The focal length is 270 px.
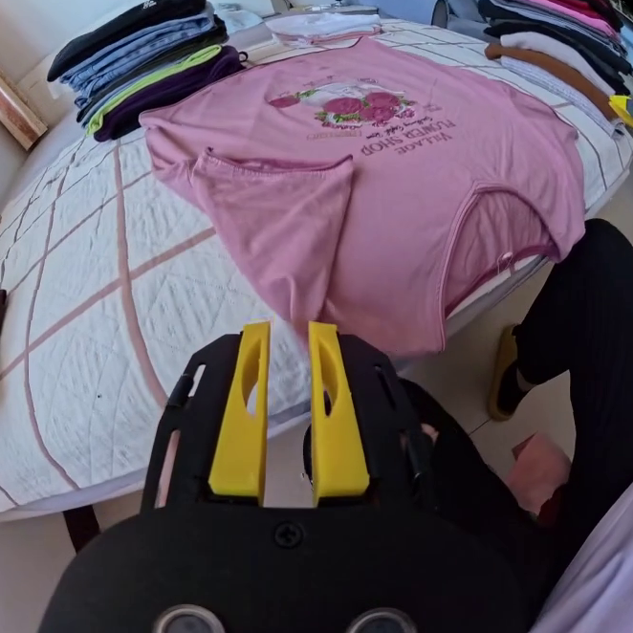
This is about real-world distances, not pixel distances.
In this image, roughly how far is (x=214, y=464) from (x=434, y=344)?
213 mm

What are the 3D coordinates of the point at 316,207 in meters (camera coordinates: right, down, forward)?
(0.001, -0.092, 0.220)

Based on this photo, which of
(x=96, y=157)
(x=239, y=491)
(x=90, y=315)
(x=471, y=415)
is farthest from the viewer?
(x=471, y=415)

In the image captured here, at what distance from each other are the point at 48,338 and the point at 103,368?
0.12m

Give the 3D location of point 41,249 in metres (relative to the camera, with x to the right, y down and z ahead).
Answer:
(-0.476, -0.130, 0.302)

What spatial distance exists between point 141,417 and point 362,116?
41.1cm

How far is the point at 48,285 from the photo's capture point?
0.25 m

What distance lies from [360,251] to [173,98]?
570mm

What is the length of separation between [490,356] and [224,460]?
0.89 m

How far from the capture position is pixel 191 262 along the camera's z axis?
0.22m

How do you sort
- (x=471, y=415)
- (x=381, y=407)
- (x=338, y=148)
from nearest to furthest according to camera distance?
(x=381, y=407) < (x=338, y=148) < (x=471, y=415)

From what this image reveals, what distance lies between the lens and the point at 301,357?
21.6cm

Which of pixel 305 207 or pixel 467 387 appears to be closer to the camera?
pixel 305 207

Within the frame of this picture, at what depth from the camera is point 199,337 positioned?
0.658 ft

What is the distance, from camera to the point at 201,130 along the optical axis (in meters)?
0.32

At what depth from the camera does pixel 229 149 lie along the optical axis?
27.8cm

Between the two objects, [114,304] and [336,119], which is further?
[336,119]

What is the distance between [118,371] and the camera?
0.19m

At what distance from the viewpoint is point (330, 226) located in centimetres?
21.6

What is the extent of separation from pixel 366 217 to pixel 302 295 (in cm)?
9.1

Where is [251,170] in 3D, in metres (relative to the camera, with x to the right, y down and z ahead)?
(-0.061, -0.149, 0.246)

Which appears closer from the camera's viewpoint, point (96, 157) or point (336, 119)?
point (336, 119)

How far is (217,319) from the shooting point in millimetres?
205
